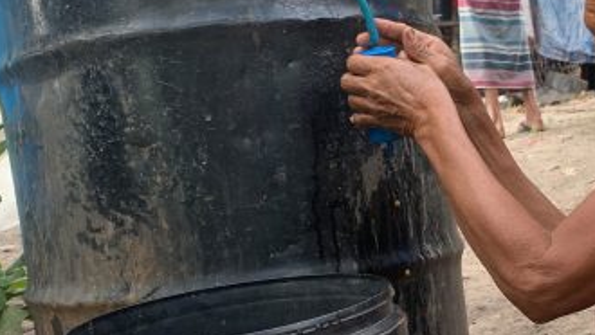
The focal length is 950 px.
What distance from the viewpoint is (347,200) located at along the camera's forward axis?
1837mm

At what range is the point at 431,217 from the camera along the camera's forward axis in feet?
6.67

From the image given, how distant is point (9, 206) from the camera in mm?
4786

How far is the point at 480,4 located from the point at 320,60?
540 cm

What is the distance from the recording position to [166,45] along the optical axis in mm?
1794

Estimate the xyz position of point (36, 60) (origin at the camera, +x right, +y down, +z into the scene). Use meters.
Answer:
(-0.52, -0.21, 1.95)

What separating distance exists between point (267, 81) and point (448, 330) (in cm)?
69

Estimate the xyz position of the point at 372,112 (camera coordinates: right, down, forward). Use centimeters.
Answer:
(13, -10, 167)

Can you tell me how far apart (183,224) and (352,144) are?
357mm

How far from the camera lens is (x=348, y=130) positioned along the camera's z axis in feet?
6.06

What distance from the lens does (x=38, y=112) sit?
198 cm

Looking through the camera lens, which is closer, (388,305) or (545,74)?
(388,305)

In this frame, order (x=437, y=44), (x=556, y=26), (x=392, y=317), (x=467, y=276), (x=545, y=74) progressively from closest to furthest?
(x=392, y=317)
(x=437, y=44)
(x=467, y=276)
(x=556, y=26)
(x=545, y=74)

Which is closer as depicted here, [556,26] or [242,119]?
[242,119]

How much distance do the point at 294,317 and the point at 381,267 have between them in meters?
0.30

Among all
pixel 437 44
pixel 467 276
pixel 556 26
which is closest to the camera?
pixel 437 44

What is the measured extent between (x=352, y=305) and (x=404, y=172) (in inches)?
22.6

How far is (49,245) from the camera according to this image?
2000 mm

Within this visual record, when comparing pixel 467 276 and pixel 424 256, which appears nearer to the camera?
pixel 424 256

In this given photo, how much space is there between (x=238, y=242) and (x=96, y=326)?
1.17 ft

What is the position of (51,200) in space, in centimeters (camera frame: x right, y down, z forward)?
(-50, 7, 197)

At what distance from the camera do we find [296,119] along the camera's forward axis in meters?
1.80

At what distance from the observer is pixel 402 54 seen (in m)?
1.71
